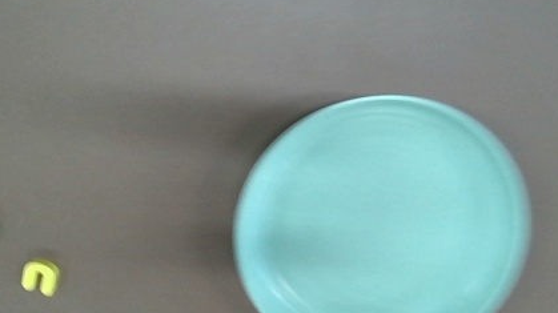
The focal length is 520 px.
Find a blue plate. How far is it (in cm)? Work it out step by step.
Position in the image: (384, 215)
Edges: (235, 231), (529, 231)
Apparent size = 529 - 235 = 294 px
Real size ≈ 20.2 cm
Distance from the camera = focal length · real size / apparent size = 520 · 20.2 / 294 = 35.7 cm
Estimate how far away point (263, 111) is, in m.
0.356
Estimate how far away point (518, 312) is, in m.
0.395
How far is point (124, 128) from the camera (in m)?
0.361
